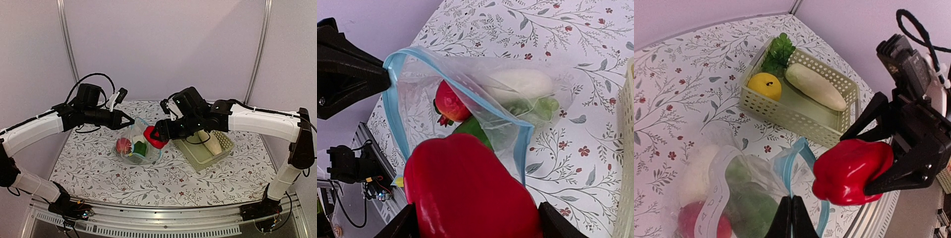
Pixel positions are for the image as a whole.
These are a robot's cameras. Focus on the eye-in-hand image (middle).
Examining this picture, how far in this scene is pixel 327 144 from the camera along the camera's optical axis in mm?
525

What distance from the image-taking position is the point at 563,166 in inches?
9.78

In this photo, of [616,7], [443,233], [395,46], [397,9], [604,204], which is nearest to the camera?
[443,233]

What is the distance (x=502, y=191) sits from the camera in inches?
3.16

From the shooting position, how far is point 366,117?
59.8 centimetres

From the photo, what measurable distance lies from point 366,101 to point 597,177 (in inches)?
26.95

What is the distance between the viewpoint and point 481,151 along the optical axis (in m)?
0.097

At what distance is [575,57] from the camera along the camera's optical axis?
0.916ft

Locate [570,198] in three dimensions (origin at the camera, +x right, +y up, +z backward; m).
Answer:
(0.142, -0.118, -0.230)

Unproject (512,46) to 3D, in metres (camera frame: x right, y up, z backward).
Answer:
(0.076, 0.147, -0.348)

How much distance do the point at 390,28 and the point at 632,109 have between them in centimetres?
64.9

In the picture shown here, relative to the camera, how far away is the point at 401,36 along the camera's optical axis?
551 millimetres

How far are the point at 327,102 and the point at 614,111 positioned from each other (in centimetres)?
35.2

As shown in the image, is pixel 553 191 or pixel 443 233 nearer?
pixel 443 233

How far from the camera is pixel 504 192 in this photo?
8.0 cm

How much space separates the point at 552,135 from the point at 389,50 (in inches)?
22.03

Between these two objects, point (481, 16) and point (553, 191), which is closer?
point (553, 191)
